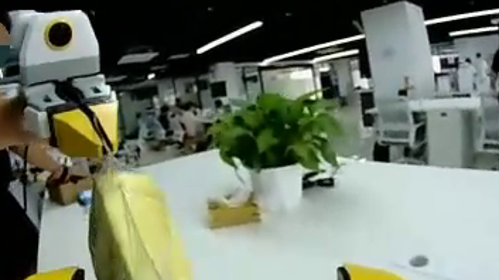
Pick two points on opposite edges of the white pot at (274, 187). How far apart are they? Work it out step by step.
Physical size ≈ 13.3 cm
Opposite edges: (254, 193), (302, 186)
Apparent size = sqrt((302 - 254)^2 + (193 - 186)^2) = 49 px
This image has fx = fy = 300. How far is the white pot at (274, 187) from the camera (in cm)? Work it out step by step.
Depth = focal length * physical size / apparent size = 300 * 13.3 / 49 = 81.4 cm
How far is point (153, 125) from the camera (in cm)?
606.4
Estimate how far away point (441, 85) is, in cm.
402.6
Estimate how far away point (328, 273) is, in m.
0.455
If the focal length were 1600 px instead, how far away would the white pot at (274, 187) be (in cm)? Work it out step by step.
Depth = focal length * physical size / apparent size = 1600 * 13.3 / 49 = 434.3 cm
